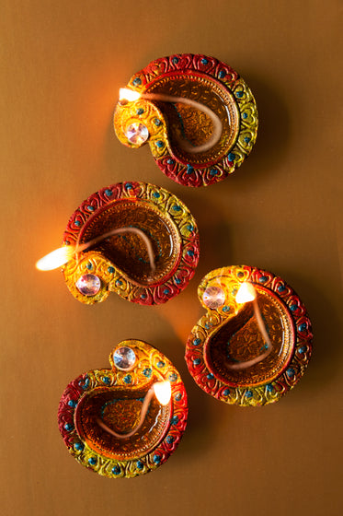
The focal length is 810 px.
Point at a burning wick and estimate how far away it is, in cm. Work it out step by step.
Location: (79, 248)
Edges: (36, 263), (149, 240)
Span in pixels = √((149 - 36)² + (263 - 240)²) = 115 px
True span ≈ 6.2 cm
Distance = focal length · true span / span in pixels = 810 · 6.2 / 115 = 43.7 cm
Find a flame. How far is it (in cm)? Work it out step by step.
Location: (55, 258)
Edges: (37, 268), (74, 249)
Span in pixels = √((74 - 37)² + (268 - 249)²) = 42 px
True span ≈ 2.2 cm
Distance = focal length · true span / span in pixels = 810 · 2.2 / 42 = 42.4 cm
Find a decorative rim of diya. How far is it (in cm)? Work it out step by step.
Location: (188, 118)
Edges: (127, 87), (252, 144)
Span in pixels = √((252 - 127)² + (144 - 87)²) = 137 px
True span ≈ 7.4 cm
Distance = focal length · true span / span in pixels = 810 · 7.4 / 137 = 43.8 cm
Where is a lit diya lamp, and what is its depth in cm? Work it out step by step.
Location: (128, 246)
Edges: (36, 264), (196, 231)
Span in pixels = √((196 - 36)² + (264 - 231)²) = 163 px
True span ≈ 8.9 cm
Distance = focal length · true span / span in pixels = 810 · 8.9 / 163 = 44.2 cm
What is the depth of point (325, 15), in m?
0.447
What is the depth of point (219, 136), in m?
0.443
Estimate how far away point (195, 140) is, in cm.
44.7
